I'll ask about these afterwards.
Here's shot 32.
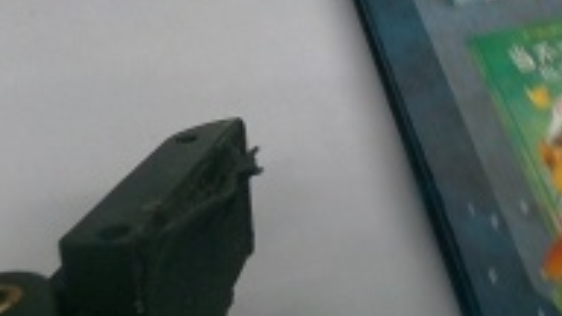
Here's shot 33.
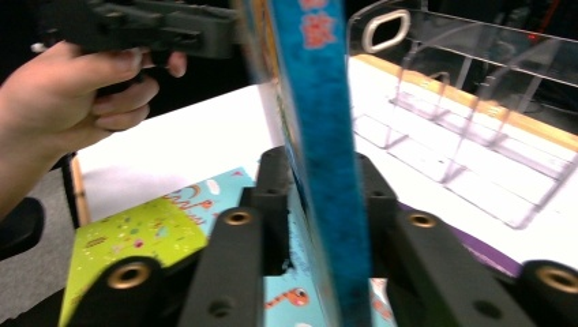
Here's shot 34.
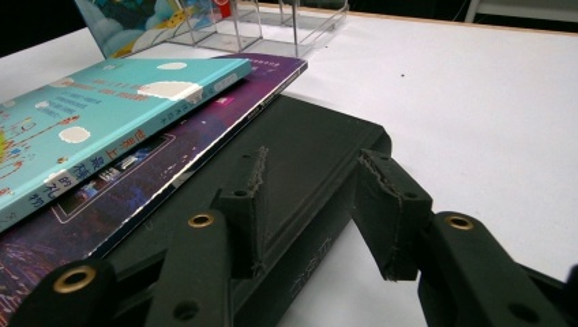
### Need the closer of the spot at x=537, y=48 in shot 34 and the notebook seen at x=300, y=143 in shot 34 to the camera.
The notebook seen at x=300, y=143 in shot 34.

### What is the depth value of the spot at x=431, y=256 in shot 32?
12.3 centimetres.

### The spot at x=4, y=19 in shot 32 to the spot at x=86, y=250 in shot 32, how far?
9.8 centimetres.

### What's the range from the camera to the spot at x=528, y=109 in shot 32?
13.6 centimetres.

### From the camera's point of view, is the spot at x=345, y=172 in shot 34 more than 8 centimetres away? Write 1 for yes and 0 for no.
1

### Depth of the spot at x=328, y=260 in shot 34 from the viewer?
16.0 centimetres.

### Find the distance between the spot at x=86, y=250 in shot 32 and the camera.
6.9 centimetres.

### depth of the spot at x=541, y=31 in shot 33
156.7 centimetres.

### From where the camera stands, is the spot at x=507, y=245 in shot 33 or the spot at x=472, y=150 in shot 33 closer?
The spot at x=507, y=245 in shot 33.

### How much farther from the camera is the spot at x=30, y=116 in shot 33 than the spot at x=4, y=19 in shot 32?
6.1 centimetres.

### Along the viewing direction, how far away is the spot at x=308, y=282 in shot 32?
12.0 centimetres.

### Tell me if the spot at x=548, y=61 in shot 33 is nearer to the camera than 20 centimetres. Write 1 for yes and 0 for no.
0

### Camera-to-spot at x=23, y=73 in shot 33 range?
20.1 centimetres.

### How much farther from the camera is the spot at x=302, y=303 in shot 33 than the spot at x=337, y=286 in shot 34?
4.0 centimetres.

